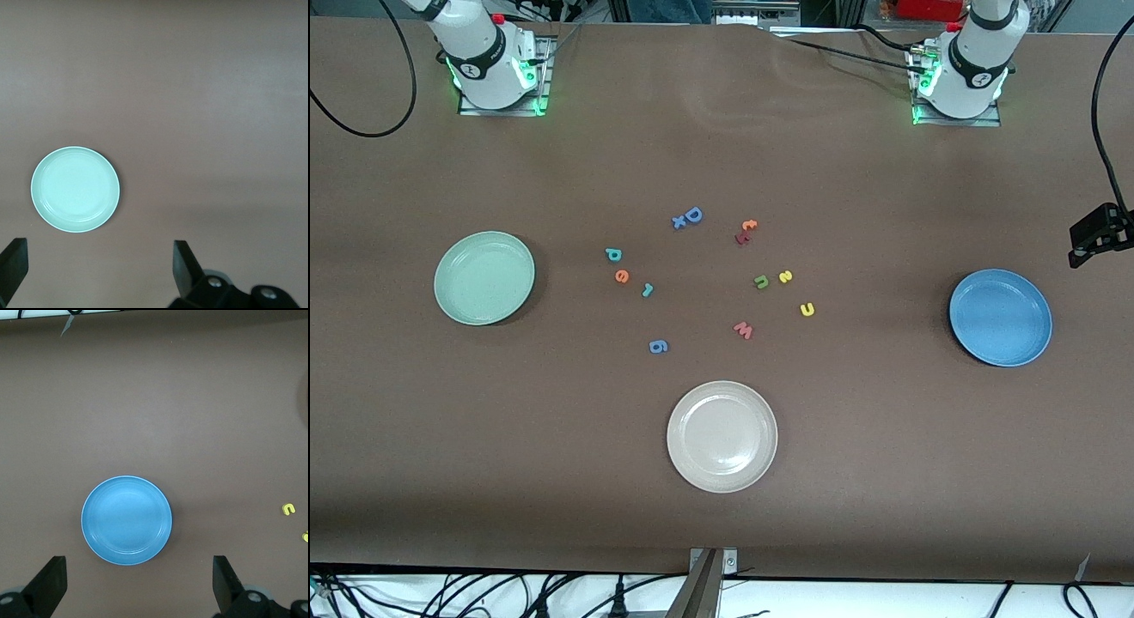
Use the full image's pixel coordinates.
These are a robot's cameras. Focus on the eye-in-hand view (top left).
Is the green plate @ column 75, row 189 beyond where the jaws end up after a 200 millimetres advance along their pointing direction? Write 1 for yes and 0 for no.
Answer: 1
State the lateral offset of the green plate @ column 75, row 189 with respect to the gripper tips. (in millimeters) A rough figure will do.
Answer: 86 millimetres to the left
